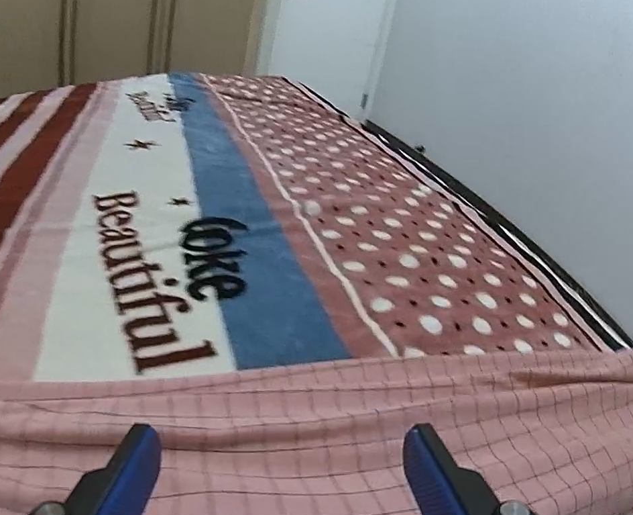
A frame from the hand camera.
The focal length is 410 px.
- nearest to cam (pixel x=315, y=134|pixel x=9, y=189): pixel x=9, y=189
- pixel x=290, y=178 z-depth: 0.542 meters
- camera-to-pixel x=417, y=109 distance: 2.424 meters
- pixel x=275, y=33 range from camera: 2.342 meters
- pixel x=573, y=135 camera range: 1.458 meters
